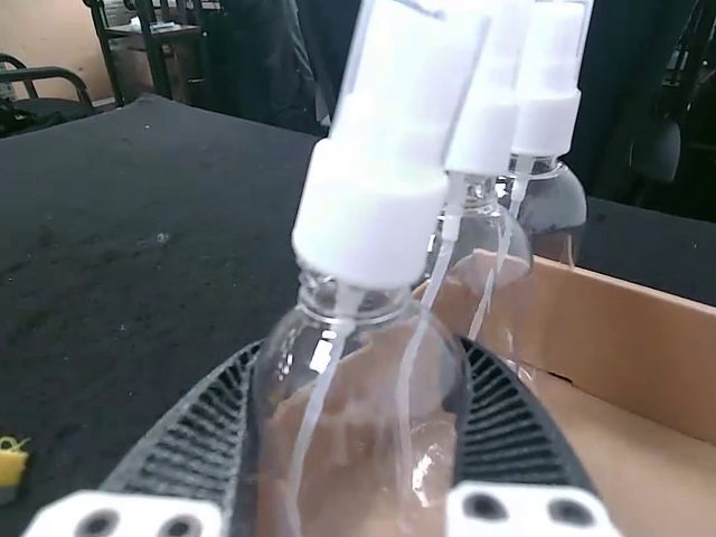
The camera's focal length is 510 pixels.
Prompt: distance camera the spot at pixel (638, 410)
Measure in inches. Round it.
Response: 8

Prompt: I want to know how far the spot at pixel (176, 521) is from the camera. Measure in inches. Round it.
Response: 3

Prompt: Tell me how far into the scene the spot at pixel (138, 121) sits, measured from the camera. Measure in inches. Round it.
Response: 19

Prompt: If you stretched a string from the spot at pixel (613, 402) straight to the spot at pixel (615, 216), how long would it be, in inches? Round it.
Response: 6

